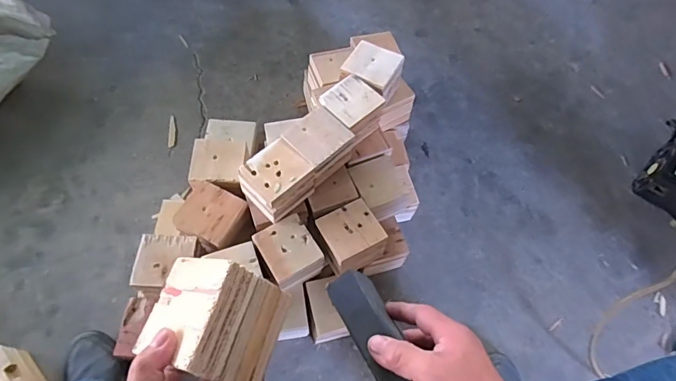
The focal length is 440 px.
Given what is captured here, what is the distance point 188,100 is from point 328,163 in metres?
0.498

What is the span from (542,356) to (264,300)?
24.79 inches

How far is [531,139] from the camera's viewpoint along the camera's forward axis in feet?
3.406

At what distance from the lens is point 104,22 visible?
1.144m

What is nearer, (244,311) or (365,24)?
(244,311)

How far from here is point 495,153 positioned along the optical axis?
101.4 cm

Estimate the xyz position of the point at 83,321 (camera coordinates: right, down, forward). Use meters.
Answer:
(-0.460, 0.236, 0.795)

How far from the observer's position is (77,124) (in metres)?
1.002

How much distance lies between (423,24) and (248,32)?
18.93 inches

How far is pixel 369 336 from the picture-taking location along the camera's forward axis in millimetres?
409

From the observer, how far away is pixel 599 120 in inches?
42.27

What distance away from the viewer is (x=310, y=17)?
3.924 ft

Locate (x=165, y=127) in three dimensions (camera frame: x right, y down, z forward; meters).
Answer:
(-0.394, -0.143, 1.005)

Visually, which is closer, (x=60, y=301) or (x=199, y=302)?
(x=199, y=302)

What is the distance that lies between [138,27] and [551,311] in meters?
1.175

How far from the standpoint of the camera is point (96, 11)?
1167 mm

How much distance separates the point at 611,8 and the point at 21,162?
157.7 centimetres

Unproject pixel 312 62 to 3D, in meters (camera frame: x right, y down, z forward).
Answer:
(-0.053, -0.267, 0.921)

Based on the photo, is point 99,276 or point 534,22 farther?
point 534,22

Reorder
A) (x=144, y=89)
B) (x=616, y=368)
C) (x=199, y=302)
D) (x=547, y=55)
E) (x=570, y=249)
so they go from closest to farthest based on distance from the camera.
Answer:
(x=199, y=302)
(x=616, y=368)
(x=570, y=249)
(x=144, y=89)
(x=547, y=55)

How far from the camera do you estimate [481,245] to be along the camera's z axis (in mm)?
899

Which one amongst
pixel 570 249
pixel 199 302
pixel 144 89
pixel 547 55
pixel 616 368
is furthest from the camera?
pixel 547 55

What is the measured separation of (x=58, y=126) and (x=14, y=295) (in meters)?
0.393
